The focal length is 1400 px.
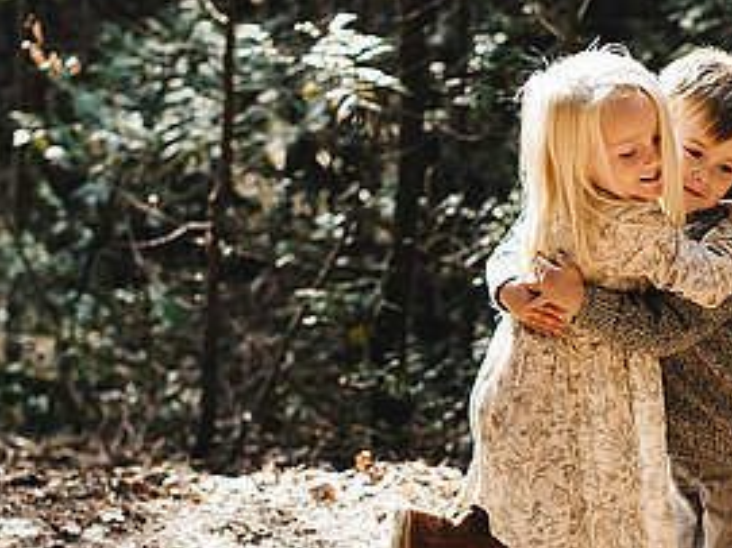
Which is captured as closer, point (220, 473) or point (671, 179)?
point (671, 179)

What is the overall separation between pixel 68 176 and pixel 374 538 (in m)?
6.20

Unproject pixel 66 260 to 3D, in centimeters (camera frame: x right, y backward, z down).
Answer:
(-192, -921, -8)

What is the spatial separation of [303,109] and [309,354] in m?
1.37

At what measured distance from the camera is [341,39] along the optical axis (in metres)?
5.83

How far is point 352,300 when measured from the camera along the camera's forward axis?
23.8ft

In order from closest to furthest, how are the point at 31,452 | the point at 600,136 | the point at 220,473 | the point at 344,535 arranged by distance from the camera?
the point at 600,136
the point at 344,535
the point at 220,473
the point at 31,452

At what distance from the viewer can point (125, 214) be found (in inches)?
349

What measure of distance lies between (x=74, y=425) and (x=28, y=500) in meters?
3.66

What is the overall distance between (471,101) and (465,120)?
2.08ft

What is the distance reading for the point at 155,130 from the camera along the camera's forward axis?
7633 mm

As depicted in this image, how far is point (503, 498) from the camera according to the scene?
2.90m

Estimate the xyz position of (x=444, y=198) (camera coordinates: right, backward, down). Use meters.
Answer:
(0.44, -7.81, -0.42)

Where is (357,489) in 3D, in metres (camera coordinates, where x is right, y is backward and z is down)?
(-0.03, -5.30, 0.82)

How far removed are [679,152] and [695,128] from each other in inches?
6.0

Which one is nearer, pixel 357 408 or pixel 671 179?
pixel 671 179

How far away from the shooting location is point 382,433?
24.6ft

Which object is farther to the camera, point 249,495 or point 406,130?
point 406,130

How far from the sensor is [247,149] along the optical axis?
775cm

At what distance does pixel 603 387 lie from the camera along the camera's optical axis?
288 cm

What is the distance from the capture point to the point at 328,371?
781 centimetres

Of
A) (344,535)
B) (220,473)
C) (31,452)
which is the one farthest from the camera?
(31,452)

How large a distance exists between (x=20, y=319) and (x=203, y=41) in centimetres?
273
